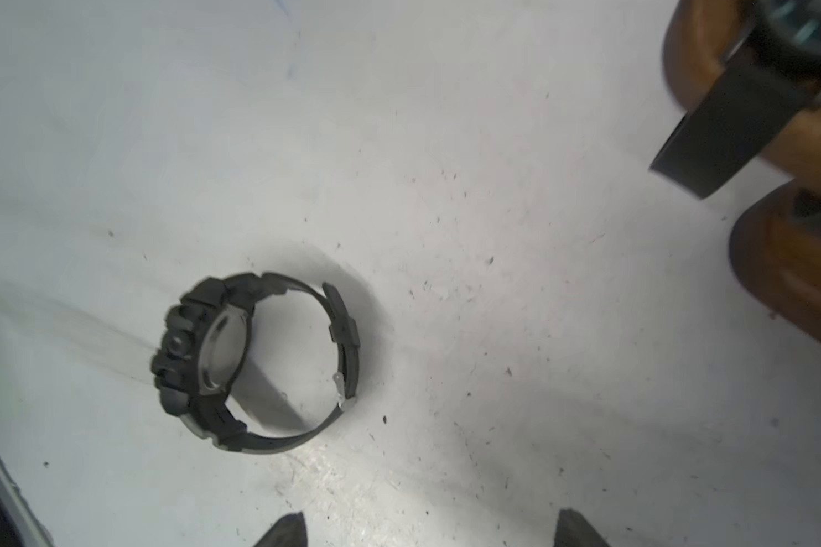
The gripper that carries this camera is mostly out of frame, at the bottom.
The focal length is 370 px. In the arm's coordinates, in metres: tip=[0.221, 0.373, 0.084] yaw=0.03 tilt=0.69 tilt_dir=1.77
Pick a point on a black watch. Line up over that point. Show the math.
Black watch: pixel (201, 355)
Spot straight below the gripper: (452, 481)
Offset right in the image ≈ -0.100 m
Offset up in the image ≈ 0.049 m
Image right, in the arm's axes = (cos(yaw), sin(yaw)) = (cos(0.03), sin(0.03)) = (1.000, 0.030)
Image up, in the arm's axes = (-sin(yaw), cos(yaw)) = (-0.030, 1.000)
Move = offset right * image right + offset up * image up = -0.100 * (1.000, 0.030) + 0.049 * (-0.030, 1.000) = (-0.101, 0.046) m
Goal = tip + move = (0.221, 0.373) + (-0.101, 0.046) = (0.120, 0.419) m
Distance to move = sqrt((-0.101)^2 + 0.046^2) = 0.111 m
Lined up before the move (within 0.02 m)? 0.111 >= 0.02, so no
